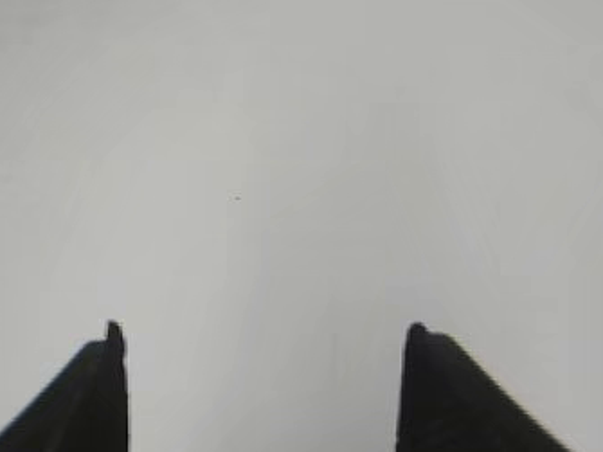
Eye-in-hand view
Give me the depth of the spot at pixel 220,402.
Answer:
35.5 cm
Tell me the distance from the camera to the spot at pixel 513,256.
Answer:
40.4 cm
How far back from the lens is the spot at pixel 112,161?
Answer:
41.2 cm
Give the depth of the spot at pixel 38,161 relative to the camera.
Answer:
40.8 cm
